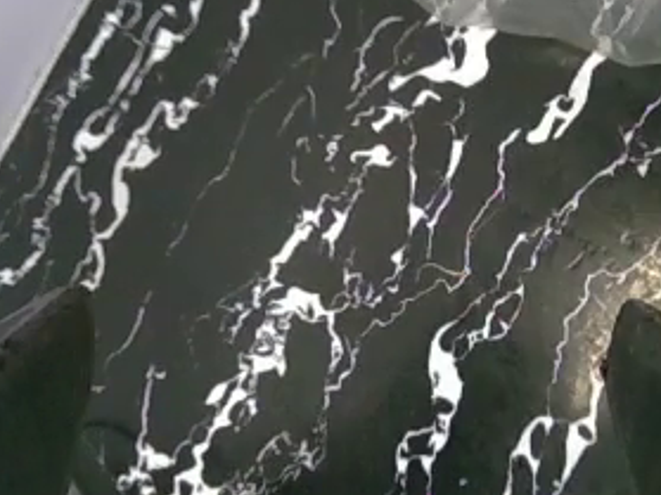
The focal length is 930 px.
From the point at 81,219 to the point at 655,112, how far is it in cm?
32.6

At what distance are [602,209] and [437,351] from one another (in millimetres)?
93

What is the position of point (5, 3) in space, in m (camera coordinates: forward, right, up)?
(0.587, -0.207, 0.156)

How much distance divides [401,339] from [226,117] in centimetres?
15.3

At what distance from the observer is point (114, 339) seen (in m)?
0.51

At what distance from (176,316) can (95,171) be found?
106mm

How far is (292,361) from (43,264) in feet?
0.63

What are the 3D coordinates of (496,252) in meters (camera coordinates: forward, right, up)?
(0.386, 0.069, -0.002)

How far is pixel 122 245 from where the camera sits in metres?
0.51

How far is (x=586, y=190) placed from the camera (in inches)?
14.39

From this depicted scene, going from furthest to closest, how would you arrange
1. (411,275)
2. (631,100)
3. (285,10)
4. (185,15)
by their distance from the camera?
(185,15), (285,10), (411,275), (631,100)

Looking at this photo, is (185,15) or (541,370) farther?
(185,15)

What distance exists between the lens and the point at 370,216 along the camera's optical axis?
1.385ft

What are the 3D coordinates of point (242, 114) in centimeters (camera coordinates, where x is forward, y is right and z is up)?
(47.1, -4.4, 6.8)

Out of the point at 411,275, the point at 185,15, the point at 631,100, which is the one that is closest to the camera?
the point at 631,100

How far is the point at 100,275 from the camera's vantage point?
0.52m

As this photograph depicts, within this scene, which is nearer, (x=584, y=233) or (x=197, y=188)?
(x=584, y=233)

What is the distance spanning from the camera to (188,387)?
1.566 ft

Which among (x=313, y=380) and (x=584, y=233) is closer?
(x=584, y=233)

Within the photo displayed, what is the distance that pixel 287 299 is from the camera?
1.462 ft

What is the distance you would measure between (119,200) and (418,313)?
20.0 centimetres

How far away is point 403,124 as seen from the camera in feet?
1.36

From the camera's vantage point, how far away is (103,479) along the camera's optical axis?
50.6cm
